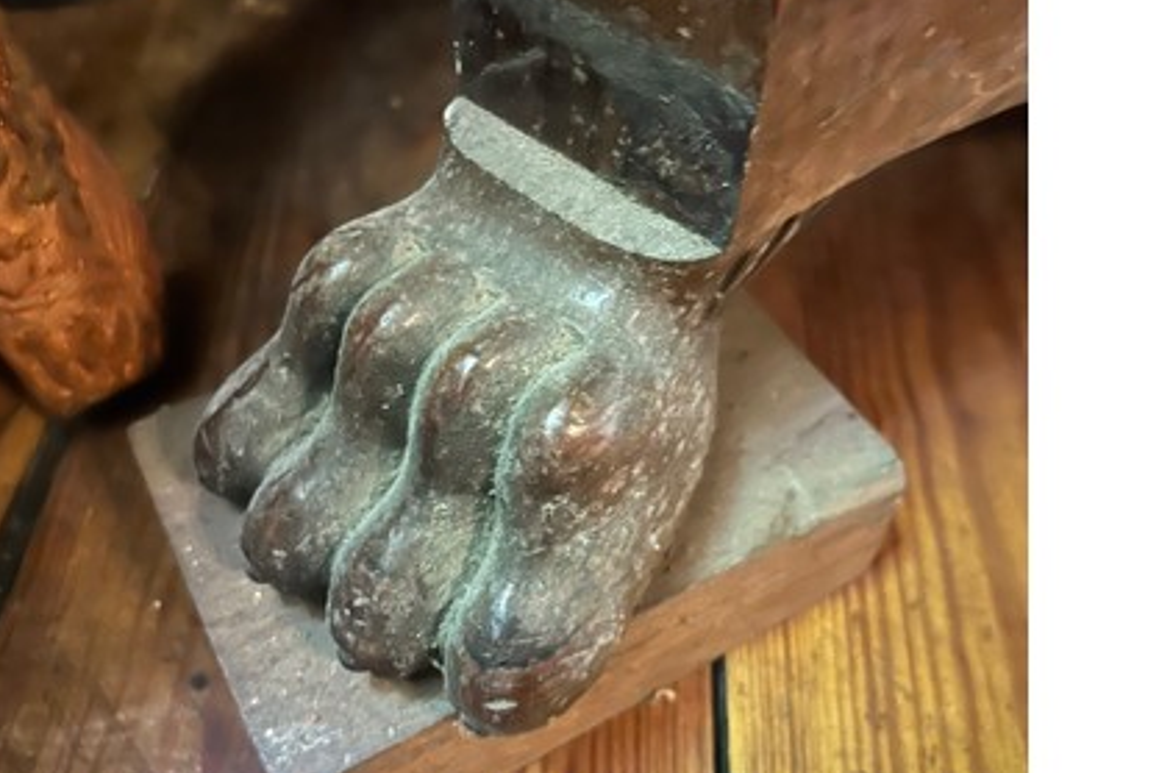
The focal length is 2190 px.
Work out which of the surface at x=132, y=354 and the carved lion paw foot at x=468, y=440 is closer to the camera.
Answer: Closer: the carved lion paw foot at x=468, y=440
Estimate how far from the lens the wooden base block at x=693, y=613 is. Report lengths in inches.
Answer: That's 15.1 in.
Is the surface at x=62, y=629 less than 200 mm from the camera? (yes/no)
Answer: No
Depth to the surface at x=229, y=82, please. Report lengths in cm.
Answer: The surface at x=229, y=82 sits about 49.9 cm away.
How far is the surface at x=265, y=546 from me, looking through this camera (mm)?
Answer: About 359 mm.
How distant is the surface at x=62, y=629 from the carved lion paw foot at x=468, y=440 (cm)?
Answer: About 10.5 cm, straight-line.
